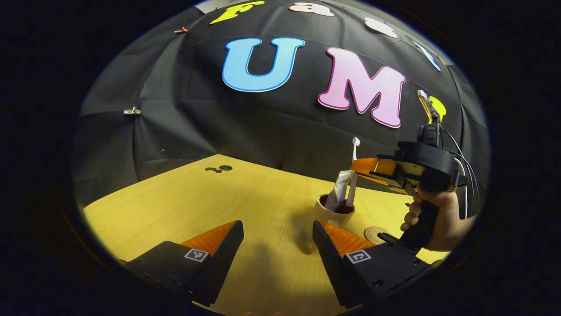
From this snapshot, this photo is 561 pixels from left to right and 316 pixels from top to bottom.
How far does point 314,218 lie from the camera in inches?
9.04

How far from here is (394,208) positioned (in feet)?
1.223

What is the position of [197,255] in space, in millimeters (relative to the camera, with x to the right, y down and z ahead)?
(-53, 68, 59)

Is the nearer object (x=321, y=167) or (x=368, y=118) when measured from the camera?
(x=368, y=118)

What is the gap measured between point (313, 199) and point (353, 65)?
1.784ft

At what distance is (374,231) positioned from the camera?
261 mm

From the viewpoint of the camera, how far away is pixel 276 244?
0.217 meters

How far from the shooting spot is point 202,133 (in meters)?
0.543

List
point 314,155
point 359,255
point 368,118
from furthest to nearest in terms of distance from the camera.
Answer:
point 314,155 > point 368,118 > point 359,255

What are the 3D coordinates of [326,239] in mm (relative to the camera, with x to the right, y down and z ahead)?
(41, 77, 100)

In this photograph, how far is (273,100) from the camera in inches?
17.81

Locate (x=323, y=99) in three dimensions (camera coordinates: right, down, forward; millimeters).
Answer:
(150, -239, 416)

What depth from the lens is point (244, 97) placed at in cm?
45.9

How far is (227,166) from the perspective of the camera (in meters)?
0.512

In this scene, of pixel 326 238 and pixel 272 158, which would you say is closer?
pixel 326 238

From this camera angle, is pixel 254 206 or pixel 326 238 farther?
pixel 254 206

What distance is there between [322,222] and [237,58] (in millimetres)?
620

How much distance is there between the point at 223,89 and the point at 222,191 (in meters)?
0.428

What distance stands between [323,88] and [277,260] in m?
0.540

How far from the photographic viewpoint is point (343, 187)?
0.231 meters

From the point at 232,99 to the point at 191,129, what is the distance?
9.65 inches

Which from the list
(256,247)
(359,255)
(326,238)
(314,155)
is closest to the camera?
(359,255)

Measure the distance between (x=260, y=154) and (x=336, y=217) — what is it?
0.432 meters
